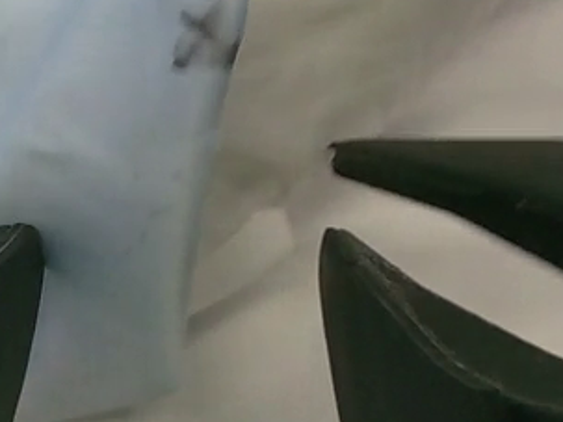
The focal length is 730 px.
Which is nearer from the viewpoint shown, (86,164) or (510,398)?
(510,398)

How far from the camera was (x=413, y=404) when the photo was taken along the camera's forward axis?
9.0cm

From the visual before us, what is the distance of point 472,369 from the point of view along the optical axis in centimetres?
8.2

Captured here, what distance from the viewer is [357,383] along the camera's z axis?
121 mm

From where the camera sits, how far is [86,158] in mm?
131

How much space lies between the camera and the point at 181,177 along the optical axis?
0.442 ft

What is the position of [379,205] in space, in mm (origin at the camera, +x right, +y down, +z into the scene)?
(41, -3, 318)

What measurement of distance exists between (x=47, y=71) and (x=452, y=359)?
0.090 meters

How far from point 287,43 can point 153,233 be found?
68mm

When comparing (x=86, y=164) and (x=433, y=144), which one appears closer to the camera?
(x=86, y=164)

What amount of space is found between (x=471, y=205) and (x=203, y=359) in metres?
0.141

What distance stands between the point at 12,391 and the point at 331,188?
19.9 cm

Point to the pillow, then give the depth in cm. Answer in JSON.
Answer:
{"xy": [415, 21], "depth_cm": 20.9}

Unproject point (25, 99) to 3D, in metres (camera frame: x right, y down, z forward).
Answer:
(-0.049, -0.021, 0.135)

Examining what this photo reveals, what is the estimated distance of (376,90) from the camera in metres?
0.214

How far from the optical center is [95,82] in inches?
5.11

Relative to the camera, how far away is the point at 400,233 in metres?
0.320
